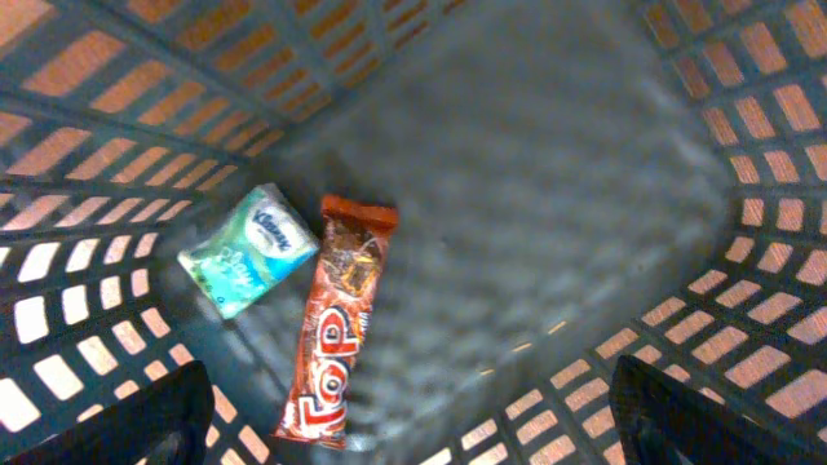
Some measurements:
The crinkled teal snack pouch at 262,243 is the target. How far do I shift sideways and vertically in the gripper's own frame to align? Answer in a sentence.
To center the crinkled teal snack pouch at 262,243 on the tool axis, the gripper moves 9.2cm to the left and 4.5cm down.
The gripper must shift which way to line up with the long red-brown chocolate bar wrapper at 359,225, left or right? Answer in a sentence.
To reach the long red-brown chocolate bar wrapper at 359,225, the hand has to go left.
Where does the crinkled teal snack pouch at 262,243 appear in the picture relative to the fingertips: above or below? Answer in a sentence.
The crinkled teal snack pouch at 262,243 appears above the fingertips in the picture.
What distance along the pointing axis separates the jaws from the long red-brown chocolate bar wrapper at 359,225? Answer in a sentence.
Only counting the approach direction, the long red-brown chocolate bar wrapper at 359,225 is forward of the fingertip plane by 17.2cm.
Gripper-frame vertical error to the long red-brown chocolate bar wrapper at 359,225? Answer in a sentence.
In the gripper's own frame, the vertical correction needed to align with the long red-brown chocolate bar wrapper at 359,225 is 4.1cm down.
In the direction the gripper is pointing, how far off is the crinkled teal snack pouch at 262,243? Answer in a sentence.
Projected onto the approach axis, the distance from the fingertips to the crinkled teal snack pouch at 262,243 comes to 15.4cm.
